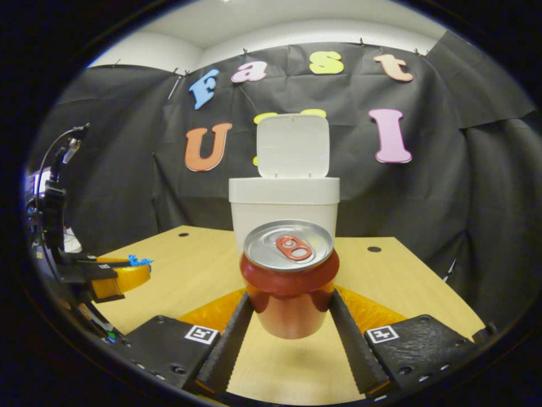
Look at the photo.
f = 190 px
- Pixel [197, 217] farther than pixel [320, 131] by? A rough figure will do. Write numbers in words.
- fifty-four centimetres
- What is the Euclidean distance between pixel [199, 128] and pixel [163, 181]? A rough figure will do. Write numbers in words.
- forty-three centimetres
- Quick one: pixel [173, 249] nearer the lens than pixel [331, 342]?
- nope
- Depth to pixel [163, 181], please. A rough figure will do. Write numbers in words.
- ninety-eight centimetres
